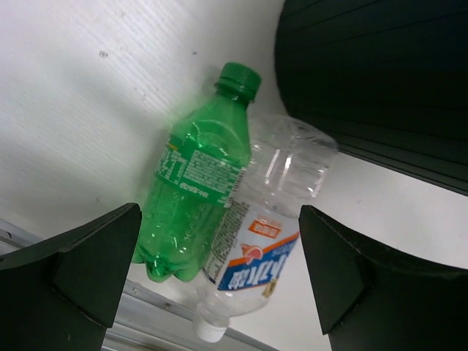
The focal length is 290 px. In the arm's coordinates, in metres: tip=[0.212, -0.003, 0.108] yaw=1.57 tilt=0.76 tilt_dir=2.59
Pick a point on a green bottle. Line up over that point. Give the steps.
Green bottle: pixel (205, 159)
Going straight down, the gripper lands at: (192, 189)
Offset right in the picture ≈ 0.010 m
Offset up in the picture ≈ 0.019 m
Picture right, in the arm's axes = (cos(yaw), sin(yaw)) = (cos(1.57), sin(1.57)) = (0.001, 1.000)
Picture up, in the arm's axes = (-sin(yaw), cos(yaw)) = (-1.000, 0.001)
Move = offset right × picture right + offset up × picture up = 0.010 × (0.001, 1.000) + 0.019 × (-1.000, 0.001) = (-0.019, 0.010) m
Target = tip + move = (0.212, -0.003) + (-0.019, 0.010) = (0.193, 0.007) m
Distance to move = √((-0.019)² + 0.010²) = 0.021 m
Already lined up (within 0.02 m)? 0.021 ≥ 0.02, so no
